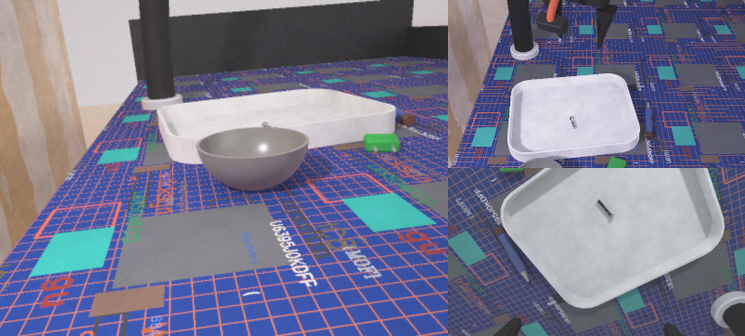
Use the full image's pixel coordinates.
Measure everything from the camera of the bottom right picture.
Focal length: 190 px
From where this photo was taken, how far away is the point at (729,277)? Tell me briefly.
Approximately 387 mm.
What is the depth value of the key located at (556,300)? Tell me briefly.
Approximately 409 mm.
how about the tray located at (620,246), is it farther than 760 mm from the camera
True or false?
false
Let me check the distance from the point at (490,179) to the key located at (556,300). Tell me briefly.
About 263 mm, straight-line.
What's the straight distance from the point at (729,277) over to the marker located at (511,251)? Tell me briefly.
approx 435 mm
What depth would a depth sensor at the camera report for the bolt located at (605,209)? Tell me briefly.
Roughly 319 mm from the viewpoint.
